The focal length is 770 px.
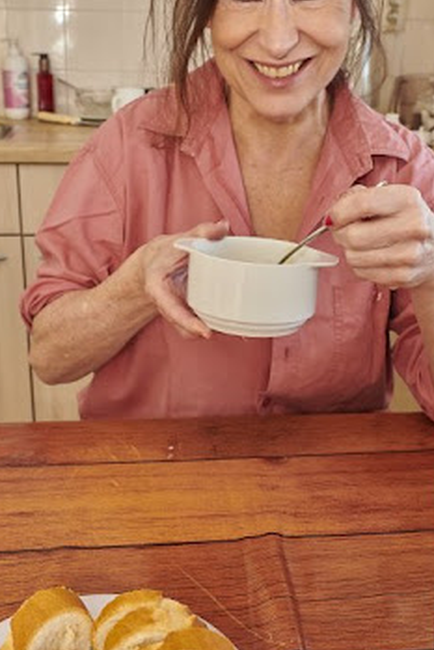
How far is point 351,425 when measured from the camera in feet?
3.00

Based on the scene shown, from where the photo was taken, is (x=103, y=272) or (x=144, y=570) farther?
(x=103, y=272)

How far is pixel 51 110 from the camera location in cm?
255

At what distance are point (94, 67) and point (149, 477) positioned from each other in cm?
209

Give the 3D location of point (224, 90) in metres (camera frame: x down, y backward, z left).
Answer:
(-0.35, -1.14, -0.01)

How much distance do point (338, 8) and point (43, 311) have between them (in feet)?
1.80

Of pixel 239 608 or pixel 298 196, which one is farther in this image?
pixel 298 196

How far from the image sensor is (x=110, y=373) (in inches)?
45.2

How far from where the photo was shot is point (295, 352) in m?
1.08

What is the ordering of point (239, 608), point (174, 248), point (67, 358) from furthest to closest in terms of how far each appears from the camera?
1. point (67, 358)
2. point (174, 248)
3. point (239, 608)

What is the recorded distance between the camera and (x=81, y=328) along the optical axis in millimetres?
990

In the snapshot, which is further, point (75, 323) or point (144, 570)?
point (75, 323)

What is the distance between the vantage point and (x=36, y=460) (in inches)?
32.0

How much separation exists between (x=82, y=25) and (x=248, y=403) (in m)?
1.85

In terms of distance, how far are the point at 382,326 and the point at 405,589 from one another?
1.68ft

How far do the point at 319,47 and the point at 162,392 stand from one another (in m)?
0.53

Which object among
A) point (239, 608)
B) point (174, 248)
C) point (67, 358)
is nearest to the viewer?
point (239, 608)

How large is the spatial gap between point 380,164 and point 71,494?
65cm

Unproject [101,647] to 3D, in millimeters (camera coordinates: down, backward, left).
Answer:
(230, -557, 83)

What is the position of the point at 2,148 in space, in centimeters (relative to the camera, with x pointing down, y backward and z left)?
(-46, -198, 56)

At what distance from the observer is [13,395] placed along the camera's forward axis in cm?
228

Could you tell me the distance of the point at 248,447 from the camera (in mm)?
856

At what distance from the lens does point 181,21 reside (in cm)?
104
